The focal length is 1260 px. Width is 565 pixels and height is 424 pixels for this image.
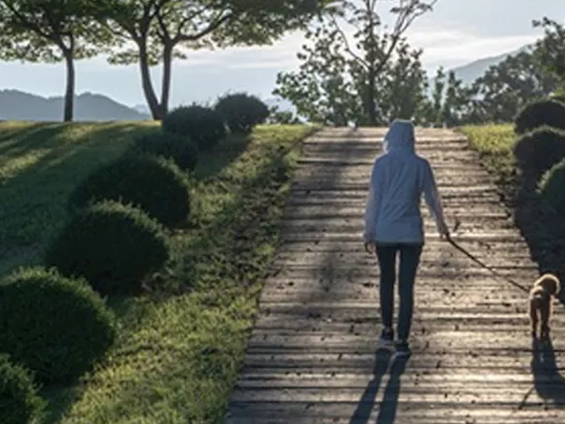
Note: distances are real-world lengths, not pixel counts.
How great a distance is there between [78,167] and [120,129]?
6.51 metres

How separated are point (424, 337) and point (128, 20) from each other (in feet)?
100

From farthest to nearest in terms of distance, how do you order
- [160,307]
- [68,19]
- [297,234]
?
1. [68,19]
2. [297,234]
3. [160,307]

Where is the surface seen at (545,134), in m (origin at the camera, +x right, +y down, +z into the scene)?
(4.75, -1.41, 22.54)

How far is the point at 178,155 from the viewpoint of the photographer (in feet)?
72.5

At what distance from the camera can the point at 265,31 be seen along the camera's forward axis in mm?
43396

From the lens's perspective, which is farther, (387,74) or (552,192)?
(387,74)

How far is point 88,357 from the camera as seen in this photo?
11414mm

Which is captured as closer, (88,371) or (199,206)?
(88,371)

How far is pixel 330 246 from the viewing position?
17.5 m

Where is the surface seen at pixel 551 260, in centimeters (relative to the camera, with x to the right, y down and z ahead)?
(354, 63, 1643)

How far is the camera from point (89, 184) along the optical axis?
1775 cm

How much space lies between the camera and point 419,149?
87.2 feet

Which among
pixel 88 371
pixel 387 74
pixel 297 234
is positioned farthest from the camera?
pixel 387 74

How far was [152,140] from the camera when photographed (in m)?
22.5

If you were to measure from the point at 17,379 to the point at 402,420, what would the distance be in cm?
290

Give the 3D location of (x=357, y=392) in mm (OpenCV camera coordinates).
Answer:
(627, 1514, 10477)

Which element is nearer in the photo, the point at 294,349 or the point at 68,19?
the point at 294,349

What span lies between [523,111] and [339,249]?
1041 centimetres

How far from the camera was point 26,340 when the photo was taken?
443 inches

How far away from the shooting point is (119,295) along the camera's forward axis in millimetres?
14746

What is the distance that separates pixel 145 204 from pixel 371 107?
99.0ft

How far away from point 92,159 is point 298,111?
26.2 m
